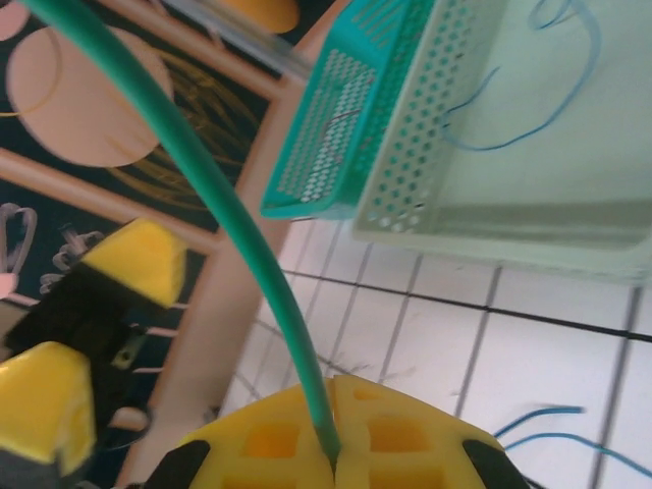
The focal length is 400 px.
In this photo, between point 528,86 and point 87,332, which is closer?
point 87,332

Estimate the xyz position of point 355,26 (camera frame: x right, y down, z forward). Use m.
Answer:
(0.046, -0.347, 0.626)

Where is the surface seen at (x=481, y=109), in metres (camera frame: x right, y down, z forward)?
(0.159, -0.142, 0.408)

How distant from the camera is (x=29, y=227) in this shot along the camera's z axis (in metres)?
0.664

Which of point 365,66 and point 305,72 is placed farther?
point 305,72

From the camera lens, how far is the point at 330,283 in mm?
552

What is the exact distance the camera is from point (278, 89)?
0.849m

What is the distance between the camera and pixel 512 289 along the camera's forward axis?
302 millimetres

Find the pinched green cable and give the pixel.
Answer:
(234,224)

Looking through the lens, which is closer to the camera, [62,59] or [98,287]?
[98,287]

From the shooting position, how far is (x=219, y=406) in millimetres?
802

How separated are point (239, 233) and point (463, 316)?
0.318 m

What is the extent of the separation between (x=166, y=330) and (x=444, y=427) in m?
0.775

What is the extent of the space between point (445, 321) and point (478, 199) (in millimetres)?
115

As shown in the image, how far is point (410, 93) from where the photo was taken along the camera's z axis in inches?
15.42

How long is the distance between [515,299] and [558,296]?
0.107 feet

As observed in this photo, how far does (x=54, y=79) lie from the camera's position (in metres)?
0.678

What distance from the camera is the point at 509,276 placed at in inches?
12.14
